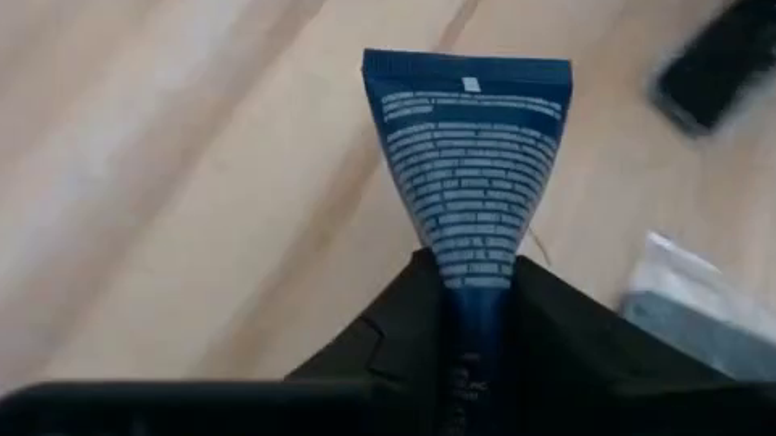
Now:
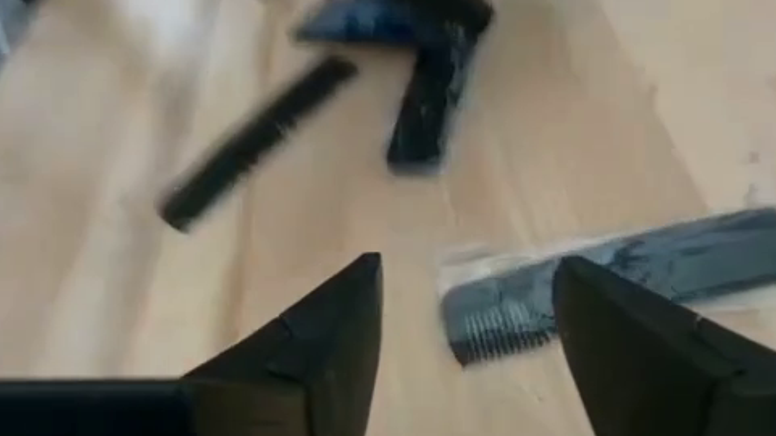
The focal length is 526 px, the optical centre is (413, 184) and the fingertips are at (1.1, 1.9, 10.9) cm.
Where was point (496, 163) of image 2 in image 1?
[765, 180]
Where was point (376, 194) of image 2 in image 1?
[617, 113]
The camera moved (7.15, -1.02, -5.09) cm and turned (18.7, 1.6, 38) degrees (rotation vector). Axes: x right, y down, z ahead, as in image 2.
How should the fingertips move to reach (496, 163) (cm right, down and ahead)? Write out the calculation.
In image 1: (765, 180)
Lens distortion: small
Without the rotation = (765, 180) rotated by (-18.7, -1.6, -38) degrees = (718, 133)
Parallax in x = 718 − 496 = 222 px
Pixels from centre = 718 − 413 = 305 px
Depth = (focal length × move right − pixels from centre × move ahead) ÷ parallax = (526 × 7.15 − 305 × (-5.09)) ÷ 222 = (3760.9 − (-1552.45)) ÷ 222 = 5313.35 ÷ 222 = 23.9 cm
Right of the camera = (x − centre x) × depth ÷ focal length = (496 − 413) × 23.9 ÷ 526 = 3.8 cm
Down from the camera = (y − centre y) × depth ÷ focal length = (163 − 184) × 23.9 ÷ 526 = -1.0 cm
From the fingertips = (right, down, depth) − fingertips = (3.8, -1.0, 23.9) − (1.1, 1.9, 10.9) = (2.7, -2.9, 13.0) cm
Between the fingers? no
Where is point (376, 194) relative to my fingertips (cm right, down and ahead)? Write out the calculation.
In image 1: (617, 113)
Lens distortion: small
Without the rotation = (617, 113) rotated by (-18.7, -1.6, -38) degrees = (566, 171)
Parallax in x = 566 − 376 = 190 px
Pixels from centre = 566 − 413 = 153 px
Depth = (focal length × move right − pixels from centre × move ahead) ÷ parallax = (526 × 7.15 − 153 × (-5.09)) ÷ 190 = (3760.9 − (-778.77)) ÷ 190 = 4539.67 ÷ 190 = 23.9 cm
Right of the camera = (x − centre x) × depth ÷ focal length = (376 − 413) × 23.9 ÷ 526 = -1.7 cm
Down from the camera = (y − centre y) × depth ÷ focal length = (194 − 184) × 23.9 ÷ 526 = 0.5 cm
From the fingertips = (right, down, depth) − fingertips = (-1.7, 0.5, 23.9) − (1.1, 1.9, 10.9) = (-2.8, -1.4, 13.0) cm
Between the fingers? no
